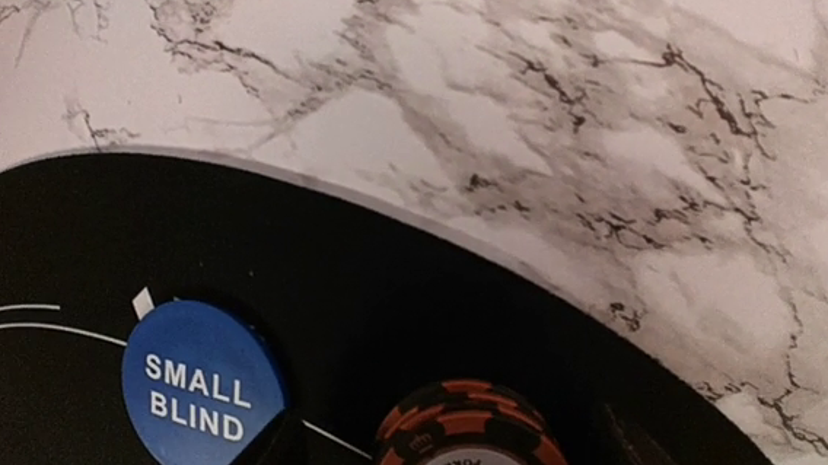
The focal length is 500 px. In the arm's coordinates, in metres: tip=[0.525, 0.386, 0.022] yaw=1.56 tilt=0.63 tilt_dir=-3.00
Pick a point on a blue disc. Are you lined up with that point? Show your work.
Blue disc: at (201, 378)
Spot straight below the gripper: (449, 436)
Gap right in the picture ≈ -0.059 m
Gap up in the picture ≈ 0.007 m
Picture right, in the arm's axes = (cos(yaw), sin(yaw)) = (cos(1.56), sin(1.56)) = (0.011, 1.000)
Picture up, in the arm's axes = (-sin(yaw), cos(yaw)) = (-1.000, 0.011)
Move = gap right · picture right + gap up · picture up = -0.059 · (0.011, 1.000) + 0.007 · (-1.000, 0.011) = (-0.008, -0.059) m
Target = tip + move = (0.525, 0.386) + (-0.008, -0.059) = (0.517, 0.327) m
Length of the move = √((-0.008)² + (-0.059)²) = 0.060 m
Lined up (within 0.02 m)? 0.060 ≥ 0.02, so no
